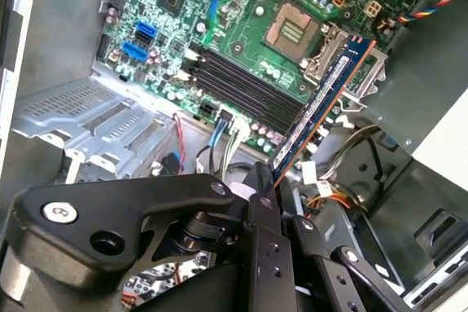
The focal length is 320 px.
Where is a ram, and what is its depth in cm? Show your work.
Pixel: (324, 98)
Endpoints: (272, 170), (361, 37)
Size in the image = √((361 - 272)² + (170 - 37)²) = 160 px
True size ≈ 6.7 cm
Depth = focal length · true size / size in the image = 320 · 6.7 / 160 = 13.4 cm
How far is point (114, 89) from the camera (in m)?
0.338
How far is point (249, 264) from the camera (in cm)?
8.3
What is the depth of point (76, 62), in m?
0.292
